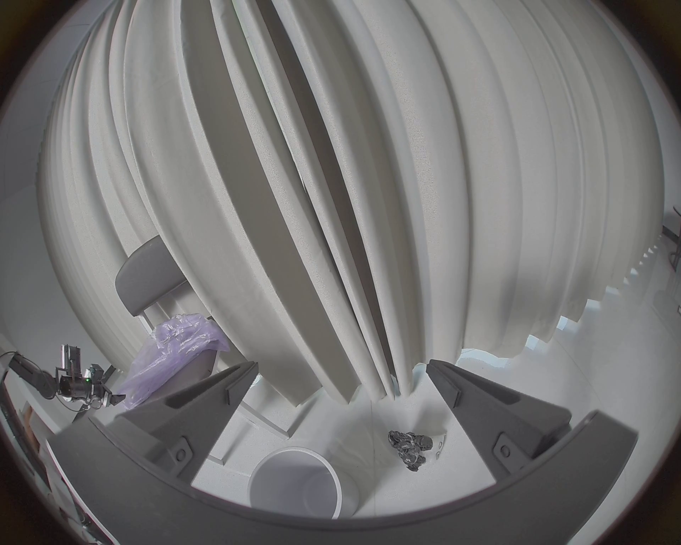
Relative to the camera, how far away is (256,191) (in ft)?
1.019

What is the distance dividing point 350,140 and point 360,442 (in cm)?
78.5

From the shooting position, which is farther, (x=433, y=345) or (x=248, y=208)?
(x=433, y=345)

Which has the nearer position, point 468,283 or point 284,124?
point 284,124

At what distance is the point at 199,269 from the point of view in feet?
1.248

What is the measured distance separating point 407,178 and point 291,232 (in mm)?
249

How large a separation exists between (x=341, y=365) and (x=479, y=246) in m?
0.519

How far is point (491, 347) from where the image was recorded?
51.6 centimetres

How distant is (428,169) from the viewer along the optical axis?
28.1 centimetres

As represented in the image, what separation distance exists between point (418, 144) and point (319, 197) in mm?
202

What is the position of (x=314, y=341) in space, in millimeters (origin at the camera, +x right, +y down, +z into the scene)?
(-65, 175, 455)

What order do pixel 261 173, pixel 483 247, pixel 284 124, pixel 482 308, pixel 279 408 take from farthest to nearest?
pixel 279 408, pixel 482 308, pixel 483 247, pixel 261 173, pixel 284 124

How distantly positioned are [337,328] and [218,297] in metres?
0.314

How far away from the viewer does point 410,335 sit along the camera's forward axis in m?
0.513

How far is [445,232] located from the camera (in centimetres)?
33.1

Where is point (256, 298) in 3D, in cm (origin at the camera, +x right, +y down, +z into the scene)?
(-23.1, 6.8, 47.7)

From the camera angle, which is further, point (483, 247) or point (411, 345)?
point (411, 345)

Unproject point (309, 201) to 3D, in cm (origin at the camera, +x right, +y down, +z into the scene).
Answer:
(-5.1, -12.0, 29.0)

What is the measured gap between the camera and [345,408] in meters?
0.595

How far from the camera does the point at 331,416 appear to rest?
57.7 centimetres

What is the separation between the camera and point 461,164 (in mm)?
269

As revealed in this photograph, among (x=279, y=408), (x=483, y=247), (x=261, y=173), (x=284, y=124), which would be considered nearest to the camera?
(x=284, y=124)

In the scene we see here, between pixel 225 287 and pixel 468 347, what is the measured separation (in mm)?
841
